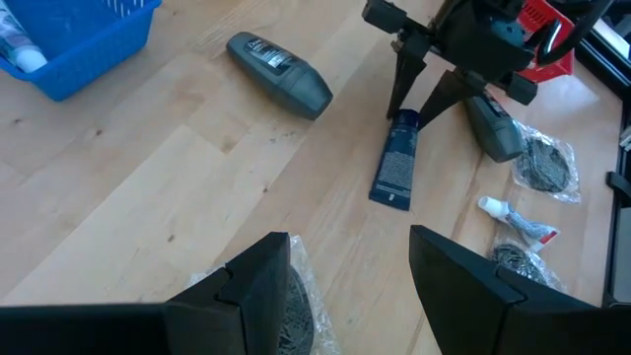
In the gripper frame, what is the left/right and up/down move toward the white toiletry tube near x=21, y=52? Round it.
left by 22 cm / up by 6 cm
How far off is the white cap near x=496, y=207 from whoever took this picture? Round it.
36 cm
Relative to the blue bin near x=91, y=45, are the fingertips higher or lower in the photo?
lower
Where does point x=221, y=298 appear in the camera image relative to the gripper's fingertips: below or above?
below
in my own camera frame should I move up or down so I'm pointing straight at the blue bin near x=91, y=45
up
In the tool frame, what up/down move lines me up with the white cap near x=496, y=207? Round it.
down by 9 cm
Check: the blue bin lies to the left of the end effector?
yes
